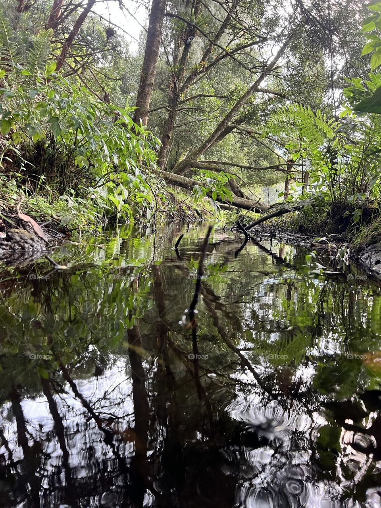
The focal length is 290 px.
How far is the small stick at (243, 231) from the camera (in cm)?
405.3
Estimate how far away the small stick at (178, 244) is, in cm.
232.9
